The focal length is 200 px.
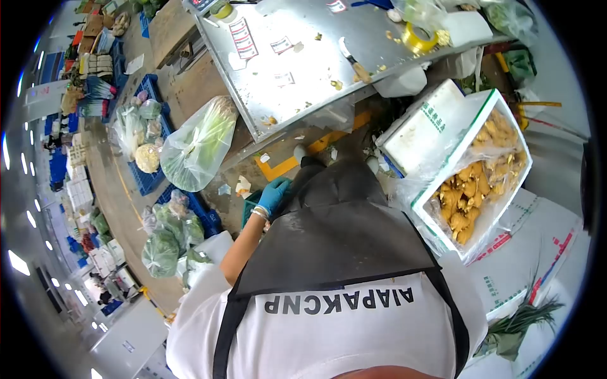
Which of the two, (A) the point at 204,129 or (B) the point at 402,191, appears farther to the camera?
(A) the point at 204,129

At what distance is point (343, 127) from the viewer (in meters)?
1.028

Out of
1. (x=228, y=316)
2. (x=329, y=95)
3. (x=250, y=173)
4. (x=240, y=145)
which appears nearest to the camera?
(x=228, y=316)

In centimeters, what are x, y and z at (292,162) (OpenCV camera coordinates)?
(-5.8, -19.6, 149.9)

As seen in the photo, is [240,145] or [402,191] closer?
[402,191]

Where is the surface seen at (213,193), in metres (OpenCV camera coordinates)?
(-0.820, 0.057, 1.737)

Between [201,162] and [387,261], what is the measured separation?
827 mm

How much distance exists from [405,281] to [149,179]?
2.444 metres

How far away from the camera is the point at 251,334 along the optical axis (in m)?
0.143

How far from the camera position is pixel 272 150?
1457 millimetres

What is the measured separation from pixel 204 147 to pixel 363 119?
1.101 meters

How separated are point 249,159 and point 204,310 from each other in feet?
4.656

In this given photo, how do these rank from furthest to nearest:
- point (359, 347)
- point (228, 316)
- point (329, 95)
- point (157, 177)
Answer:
point (157, 177)
point (329, 95)
point (228, 316)
point (359, 347)

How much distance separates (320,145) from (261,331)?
4.341 feet

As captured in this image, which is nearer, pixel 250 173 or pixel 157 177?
pixel 250 173

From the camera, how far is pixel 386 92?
2.567ft

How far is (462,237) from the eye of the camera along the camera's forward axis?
493 millimetres

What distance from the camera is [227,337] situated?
139 millimetres

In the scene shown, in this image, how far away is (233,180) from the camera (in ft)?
5.370

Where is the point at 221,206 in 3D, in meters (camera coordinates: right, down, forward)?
(-0.727, 0.179, 1.708)

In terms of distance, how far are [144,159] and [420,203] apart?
217.9cm

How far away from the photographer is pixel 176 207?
1539 mm

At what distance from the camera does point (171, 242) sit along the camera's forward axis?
4.593 feet
